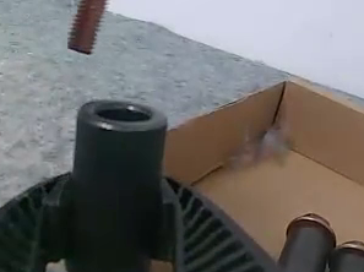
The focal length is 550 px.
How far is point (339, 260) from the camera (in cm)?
23.1
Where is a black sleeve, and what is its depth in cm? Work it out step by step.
Position in the image: (114, 189)
Edge pixels: (71, 191), (162, 199)
Span in the image = sqrt((162 - 71)^2 + (199 - 191)^2) = 91 px
Actual span ≈ 1.9 cm
Depth = focal length * actual span / span in the image = 550 * 1.9 / 91 = 11.5 cm
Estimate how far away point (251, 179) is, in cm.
30.0
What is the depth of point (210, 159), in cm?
29.4
